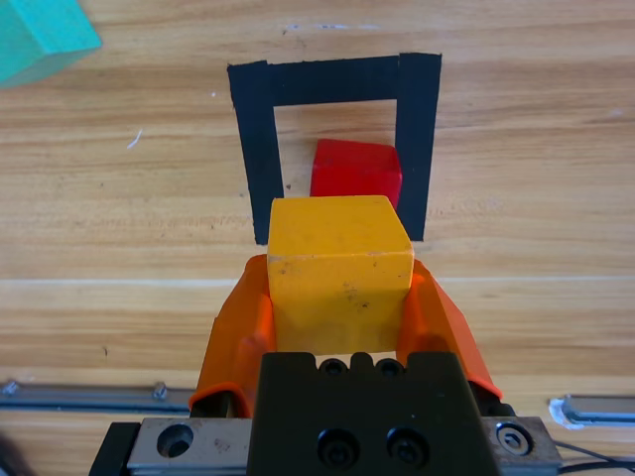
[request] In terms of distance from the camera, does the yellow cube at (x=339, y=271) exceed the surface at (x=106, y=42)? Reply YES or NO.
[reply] NO
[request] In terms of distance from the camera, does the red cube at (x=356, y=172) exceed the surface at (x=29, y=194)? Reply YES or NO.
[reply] NO
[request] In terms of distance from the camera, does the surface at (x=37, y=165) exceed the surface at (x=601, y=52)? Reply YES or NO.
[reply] YES
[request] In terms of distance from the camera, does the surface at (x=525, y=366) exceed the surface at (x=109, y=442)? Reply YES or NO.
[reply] YES
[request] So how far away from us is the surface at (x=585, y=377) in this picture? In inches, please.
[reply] 11.3 inches
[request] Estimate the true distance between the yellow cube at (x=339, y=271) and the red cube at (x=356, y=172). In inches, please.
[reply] 2.6 inches
